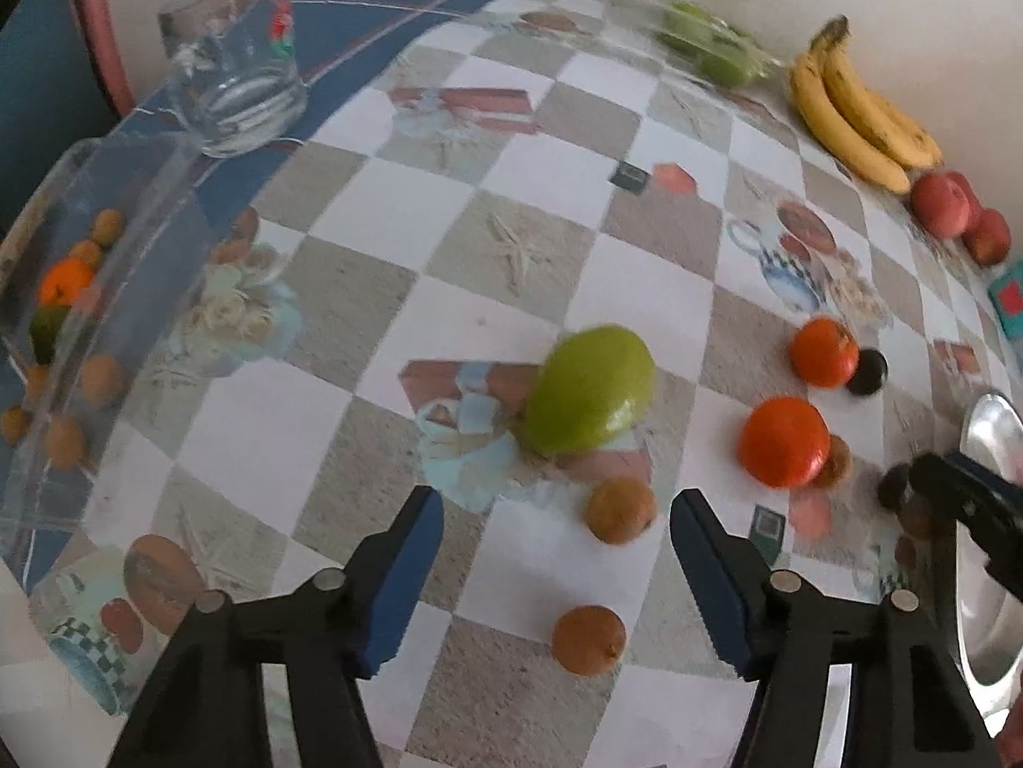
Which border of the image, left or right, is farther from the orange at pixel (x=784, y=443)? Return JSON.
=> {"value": "left"}
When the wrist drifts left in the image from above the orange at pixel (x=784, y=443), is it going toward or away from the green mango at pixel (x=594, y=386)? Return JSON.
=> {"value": "toward"}
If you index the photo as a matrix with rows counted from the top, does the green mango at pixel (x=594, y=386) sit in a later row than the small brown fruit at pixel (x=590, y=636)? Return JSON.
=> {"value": "no"}
